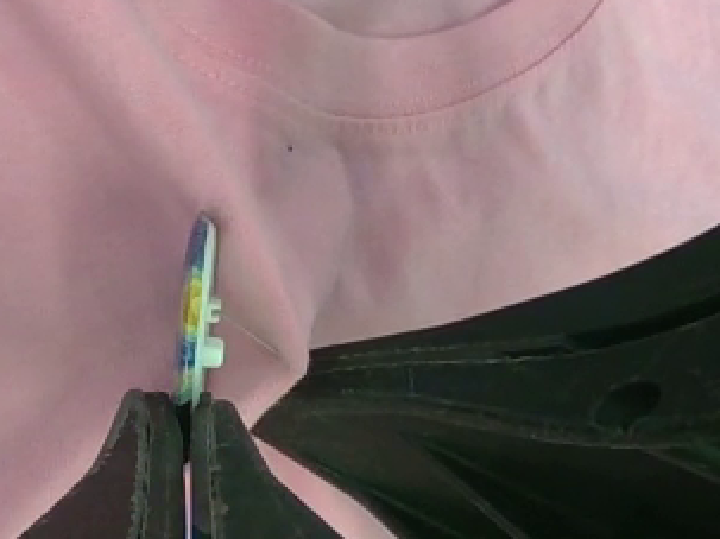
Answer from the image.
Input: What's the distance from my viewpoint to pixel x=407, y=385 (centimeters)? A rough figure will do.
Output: About 16cm
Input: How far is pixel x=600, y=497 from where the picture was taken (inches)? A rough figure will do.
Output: About 5in
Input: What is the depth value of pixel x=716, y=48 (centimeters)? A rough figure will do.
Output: About 29cm
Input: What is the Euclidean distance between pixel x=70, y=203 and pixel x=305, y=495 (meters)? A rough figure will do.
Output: About 0.09m
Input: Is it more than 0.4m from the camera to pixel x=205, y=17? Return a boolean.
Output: False
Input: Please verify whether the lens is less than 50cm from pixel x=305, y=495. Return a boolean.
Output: True
